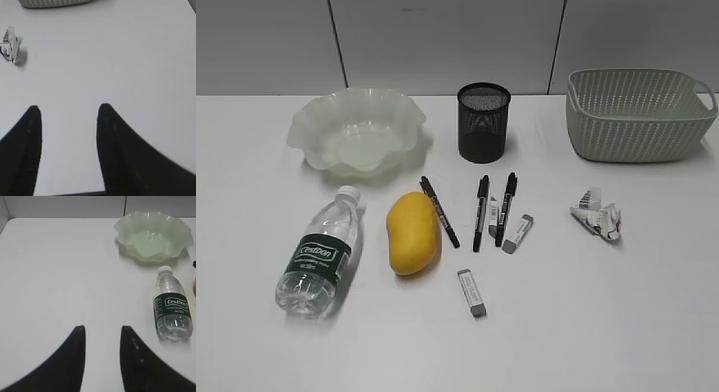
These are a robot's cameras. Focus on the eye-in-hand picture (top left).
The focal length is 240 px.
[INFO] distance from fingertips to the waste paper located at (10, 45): 0.33m.
